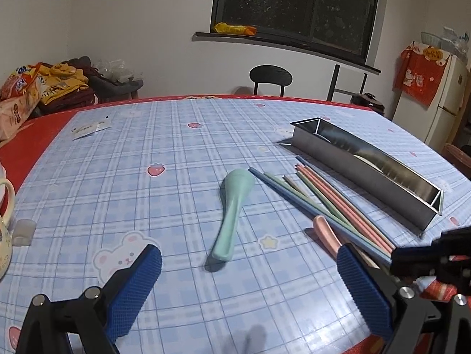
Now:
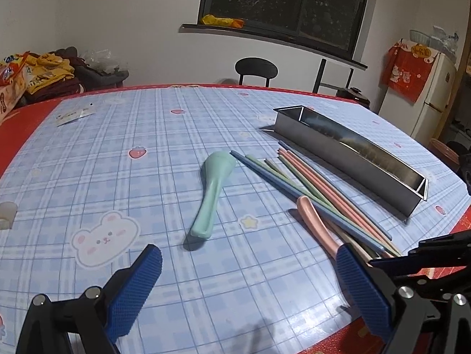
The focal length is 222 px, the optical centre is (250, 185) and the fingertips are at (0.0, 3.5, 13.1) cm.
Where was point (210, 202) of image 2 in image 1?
[230, 223]
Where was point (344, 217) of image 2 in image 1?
[360, 235]
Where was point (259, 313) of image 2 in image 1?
[277, 331]
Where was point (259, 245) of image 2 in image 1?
[278, 265]
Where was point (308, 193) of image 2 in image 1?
[325, 210]
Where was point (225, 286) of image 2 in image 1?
[246, 306]
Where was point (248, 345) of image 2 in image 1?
out of view
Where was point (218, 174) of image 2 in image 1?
[238, 193]
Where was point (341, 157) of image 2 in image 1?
[357, 171]
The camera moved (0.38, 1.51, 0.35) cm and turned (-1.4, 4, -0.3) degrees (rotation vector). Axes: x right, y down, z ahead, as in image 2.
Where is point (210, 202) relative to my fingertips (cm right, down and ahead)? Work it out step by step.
Same point in image 1: (230, 223)
Lens distortion: small
Corrected for the turn = (230, 223) rotated by (1.4, -4, 0.3) degrees = (214, 218)
Parallax in y = 218 - 202 = 16 px
Pixels from centre = 218 - 185 = 33 px
Depth = (focal length * move down - pixels from centre * move ahead) / parallax = (222 * 1.51 - 33 * 0.35) / 16 = (335.22 - 11.55) / 16 = 323.67 / 16 = 20.2 cm
Right of the camera = (x - centre x) * depth / focal length = (210 - 250) * 20.2 / 222 = -3.6 cm
Down from the camera = (y - centre y) * depth / focal length = (202 - 185) * 20.2 / 222 = 1.5 cm
Offset = (right, down, depth) - fingertips = (-3.6, 1.5, 20.2) - (0.0, 3.5, 13.1) = (-3.6, -2.0, 7.1) cm
Would the fingertips close on that exact spot? no
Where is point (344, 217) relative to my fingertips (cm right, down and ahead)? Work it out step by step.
Same point in image 1: (360, 235)
Lens distortion: too large to triangulate
Depth by eye: about 22.2 cm
Right of the camera: about 10.2 cm
Down from the camera: about 3.5 cm
Offset = (right, down, depth) - fingertips = (10.2, 3.5, 22.2) - (0.0, 3.5, 13.1) = (10.2, 0.0, 9.1) cm
Would the fingertips close on that exact spot? no
